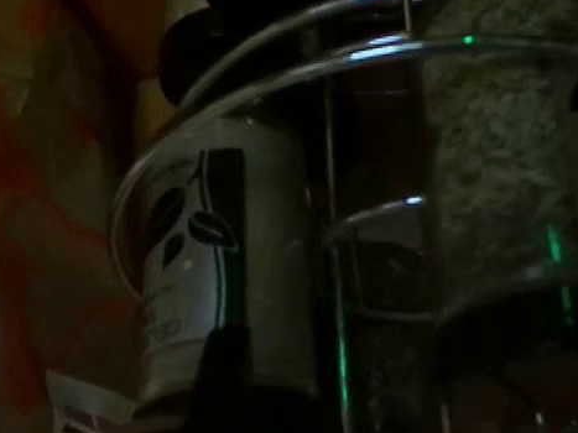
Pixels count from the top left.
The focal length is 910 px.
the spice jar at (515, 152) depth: 19.2 cm
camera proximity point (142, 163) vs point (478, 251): Point (478, 251)
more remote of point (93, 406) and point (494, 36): Point (93, 406)
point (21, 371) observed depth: 27.8 cm
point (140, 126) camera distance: 44.7 cm
